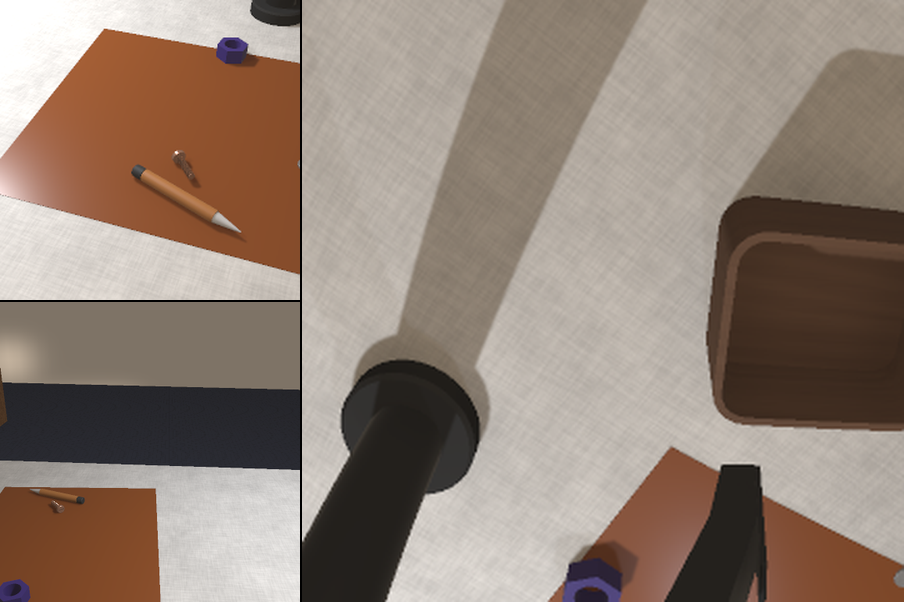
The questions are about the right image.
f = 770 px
Estimate, in the real 3D scene, the distance from the bin at (827,315) to the nut at (588,598).
Answer:
10.5 in.
Find the real distance, not the image one, between the spot at pixel (449,253) and the spot at pixel (902,405).
Answer:
10.8 in.
Is the camera closer to the nut at (588,598) than to the bin at (827,315)? Reply YES or NO.
Answer:
NO.
What depth would a depth sensor at the camera report for the spot at pixel (842,15)?
Answer:
14.7 in.
